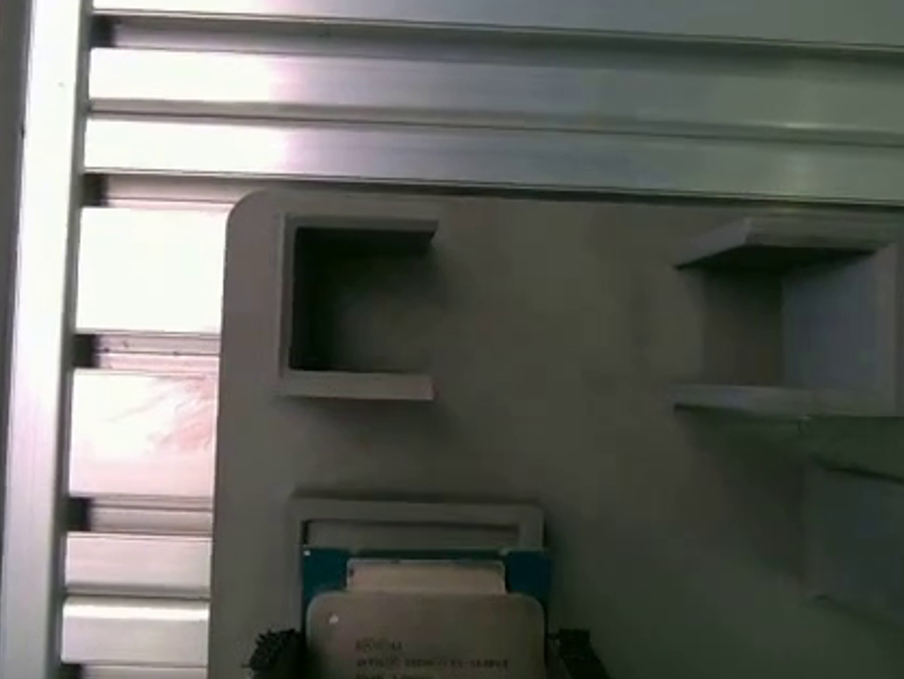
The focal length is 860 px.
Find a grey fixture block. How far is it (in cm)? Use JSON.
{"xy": [798, 296], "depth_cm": 19.8}
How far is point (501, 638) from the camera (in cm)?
15.3
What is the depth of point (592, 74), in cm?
21.6
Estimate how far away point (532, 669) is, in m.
0.153
